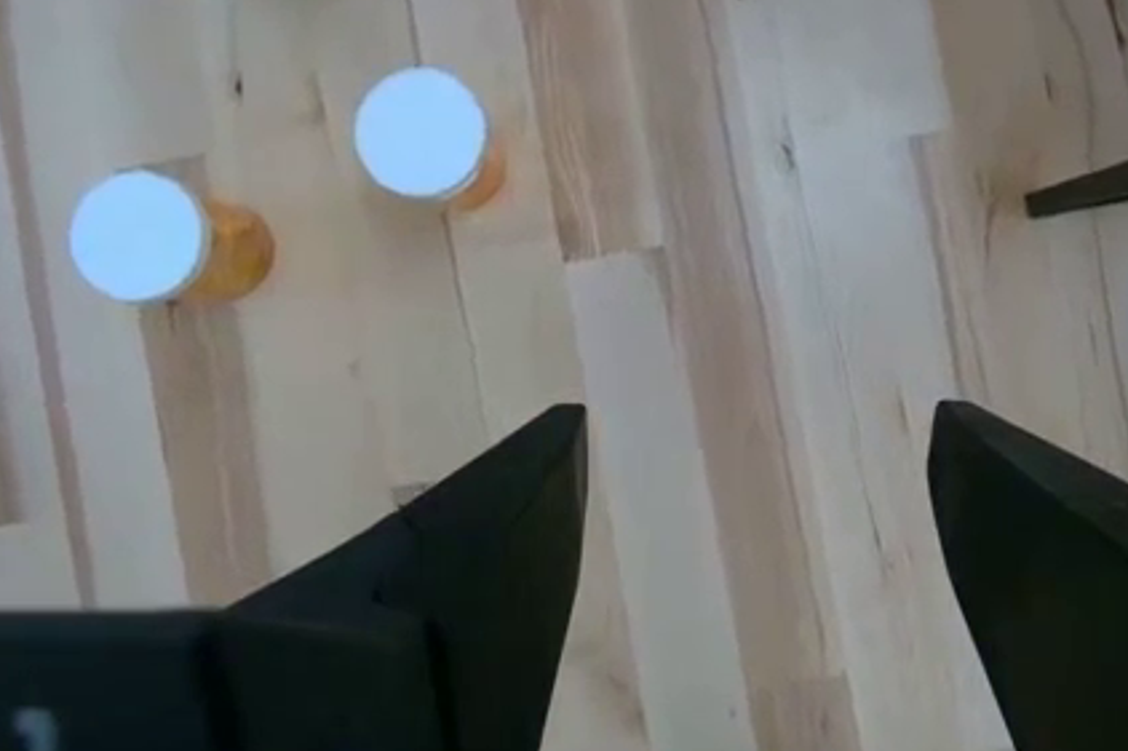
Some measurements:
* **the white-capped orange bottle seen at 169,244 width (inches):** 1.6
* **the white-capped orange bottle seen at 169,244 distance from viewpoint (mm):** 295
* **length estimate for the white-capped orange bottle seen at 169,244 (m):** 0.071
